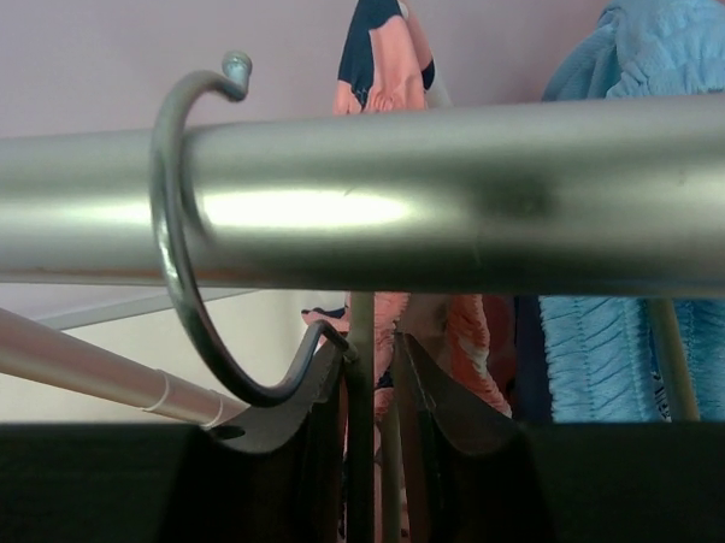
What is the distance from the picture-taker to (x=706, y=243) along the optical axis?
2.88 inches

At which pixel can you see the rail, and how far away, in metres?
[467,212], 0.079 metres

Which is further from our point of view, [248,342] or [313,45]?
[248,342]

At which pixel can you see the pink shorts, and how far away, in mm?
(377, 62), 154 mm

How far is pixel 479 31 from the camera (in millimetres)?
339

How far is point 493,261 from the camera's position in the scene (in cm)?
8.2

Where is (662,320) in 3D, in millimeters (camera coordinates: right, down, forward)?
(109, 18, 166)

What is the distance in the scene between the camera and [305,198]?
8.4 centimetres

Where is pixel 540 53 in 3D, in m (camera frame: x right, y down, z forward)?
(0.137, -0.167, 0.360)

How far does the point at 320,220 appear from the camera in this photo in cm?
8.4

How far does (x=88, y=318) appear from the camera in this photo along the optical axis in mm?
660

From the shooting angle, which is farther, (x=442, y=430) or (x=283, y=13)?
(x=283, y=13)

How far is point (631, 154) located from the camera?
0.074 m

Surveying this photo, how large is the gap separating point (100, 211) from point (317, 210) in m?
0.043

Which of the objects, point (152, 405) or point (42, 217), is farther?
point (152, 405)

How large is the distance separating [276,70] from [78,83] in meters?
0.140

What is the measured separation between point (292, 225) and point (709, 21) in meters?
0.153

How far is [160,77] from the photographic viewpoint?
34.5 centimetres
